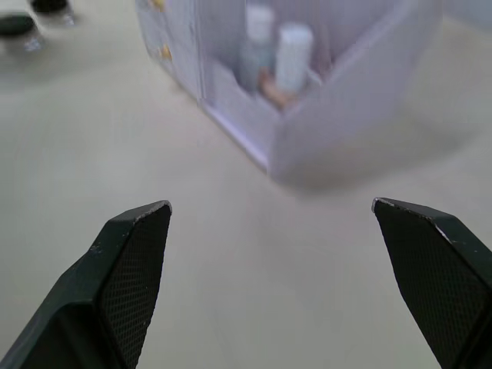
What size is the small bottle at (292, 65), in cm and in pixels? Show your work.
True span ≈ 4.9 cm
Edge pixels: (289, 93), (298, 24)
Apparent span = √((298 - 289)² + (93 - 24)²) = 70 px
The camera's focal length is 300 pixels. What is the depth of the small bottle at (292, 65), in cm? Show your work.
Distance from the camera = focal length × true span / apparent span = 300 × 4.9 / 70 = 21.0 cm
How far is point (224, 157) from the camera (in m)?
0.297
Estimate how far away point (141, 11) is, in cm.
35.6
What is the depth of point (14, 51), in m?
0.384
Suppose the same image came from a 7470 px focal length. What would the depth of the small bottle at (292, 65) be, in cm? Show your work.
Distance from the camera = focal length × true span / apparent span = 7470 × 4.9 / 70 = 522.9 cm
